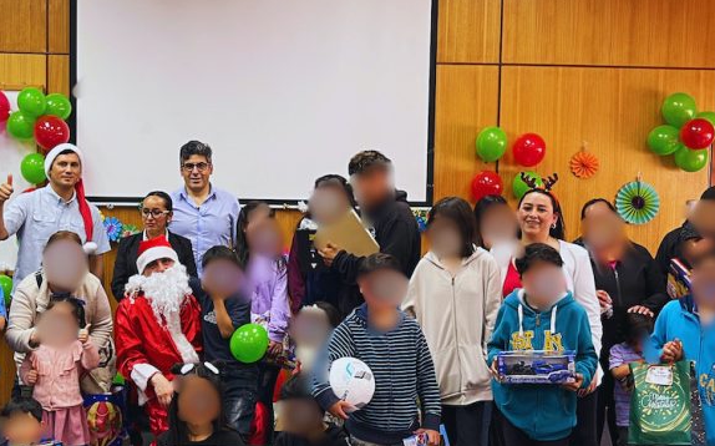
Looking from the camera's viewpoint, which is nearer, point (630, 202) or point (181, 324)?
point (181, 324)

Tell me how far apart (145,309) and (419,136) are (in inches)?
107

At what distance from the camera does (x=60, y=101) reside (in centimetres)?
491

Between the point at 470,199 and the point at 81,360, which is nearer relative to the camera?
the point at 81,360

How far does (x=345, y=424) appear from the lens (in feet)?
10.2

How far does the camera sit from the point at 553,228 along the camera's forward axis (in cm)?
387

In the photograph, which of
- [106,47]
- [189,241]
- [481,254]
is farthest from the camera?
[106,47]

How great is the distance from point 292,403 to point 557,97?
134 inches

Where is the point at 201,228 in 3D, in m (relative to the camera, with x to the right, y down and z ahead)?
(-0.86, 0.03, 4.24)

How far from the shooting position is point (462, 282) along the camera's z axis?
334 centimetres

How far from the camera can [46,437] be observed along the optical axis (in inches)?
131

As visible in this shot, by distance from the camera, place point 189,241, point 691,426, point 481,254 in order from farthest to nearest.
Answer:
point 189,241 → point 481,254 → point 691,426

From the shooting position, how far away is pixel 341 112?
17.6 ft

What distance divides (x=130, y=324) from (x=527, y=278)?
5.34 ft

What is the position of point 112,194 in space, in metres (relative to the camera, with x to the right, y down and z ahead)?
(-1.62, -0.19, 5.11)

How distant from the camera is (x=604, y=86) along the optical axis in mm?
5667

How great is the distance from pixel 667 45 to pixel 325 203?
3.40m

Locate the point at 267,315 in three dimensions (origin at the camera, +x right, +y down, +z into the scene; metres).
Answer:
(-0.42, 0.42, 3.59)

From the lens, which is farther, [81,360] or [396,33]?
[396,33]

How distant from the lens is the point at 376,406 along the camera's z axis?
3043 mm

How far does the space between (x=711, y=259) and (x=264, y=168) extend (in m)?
3.05

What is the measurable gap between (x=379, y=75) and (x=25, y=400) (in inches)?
126

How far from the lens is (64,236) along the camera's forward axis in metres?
3.43
